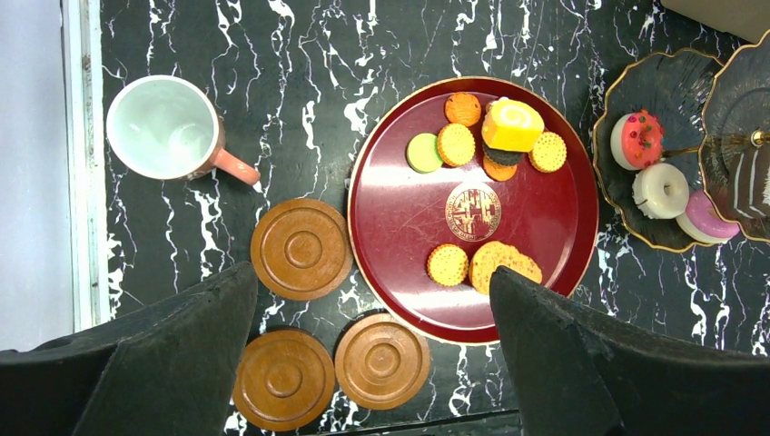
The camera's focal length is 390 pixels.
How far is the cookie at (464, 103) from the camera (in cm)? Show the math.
True size ≈ 3.7 cm
Opposite edges: (459, 123), (467, 92)
Apparent size = √((467 - 459)² + (123 - 92)²) = 32 px
Distance from the camera = focal length · true size / apparent size = 390 · 3.7 / 32 = 45.1 cm
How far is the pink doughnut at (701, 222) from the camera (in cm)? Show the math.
True size ≈ 6.2 cm
Opposite edges: (687, 205), (724, 242)
Apparent size = √((724 - 687)² + (242 - 205)²) = 52 px
Distance from the camera = focal length · true size / apparent size = 390 · 6.2 / 52 = 46.5 cm
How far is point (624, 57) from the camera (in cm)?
50.0
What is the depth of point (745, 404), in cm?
5.0
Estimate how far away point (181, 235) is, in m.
0.41
